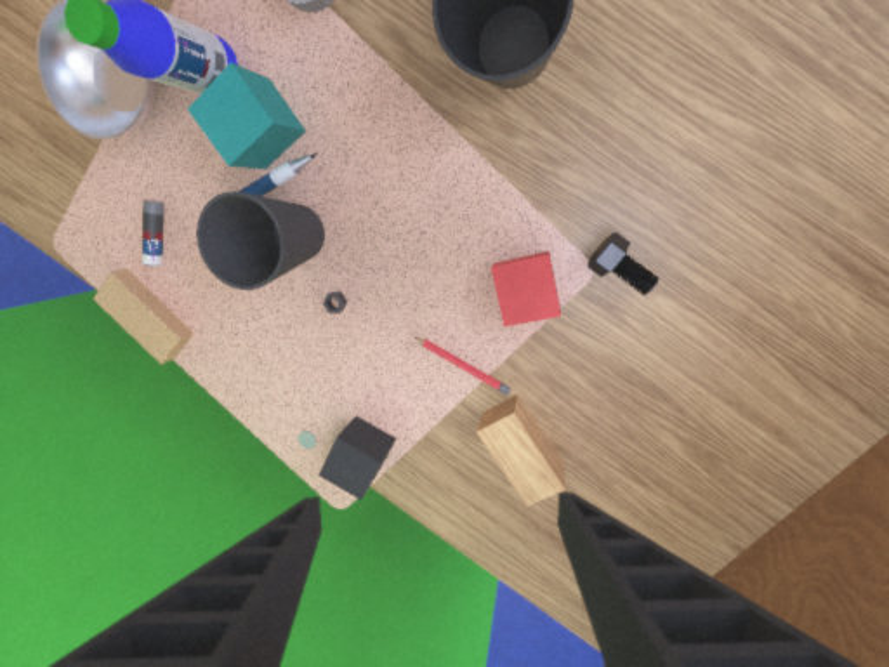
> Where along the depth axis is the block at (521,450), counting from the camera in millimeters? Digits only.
440
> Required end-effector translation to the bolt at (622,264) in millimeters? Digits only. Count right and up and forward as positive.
152, 62, 256
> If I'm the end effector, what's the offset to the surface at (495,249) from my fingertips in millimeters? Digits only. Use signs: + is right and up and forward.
53, 73, 301
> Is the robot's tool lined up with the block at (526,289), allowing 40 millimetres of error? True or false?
false
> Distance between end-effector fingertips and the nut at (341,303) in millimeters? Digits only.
342
